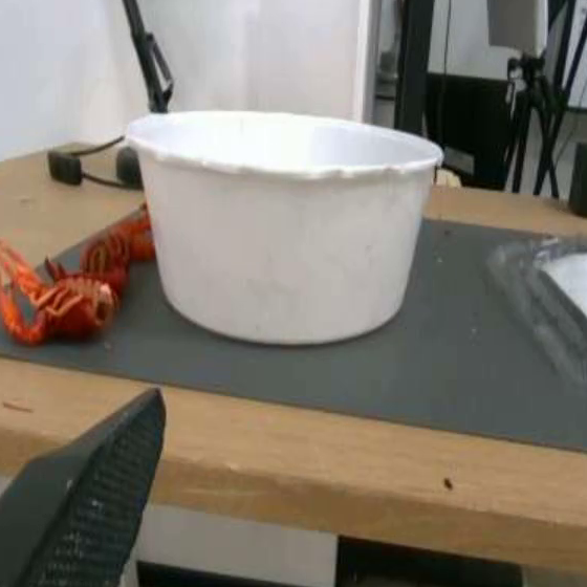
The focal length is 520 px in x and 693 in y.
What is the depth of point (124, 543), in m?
0.098
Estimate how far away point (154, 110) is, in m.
0.694
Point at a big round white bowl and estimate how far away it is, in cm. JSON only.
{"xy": [287, 215], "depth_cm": 28.8}
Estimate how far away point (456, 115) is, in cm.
258.2
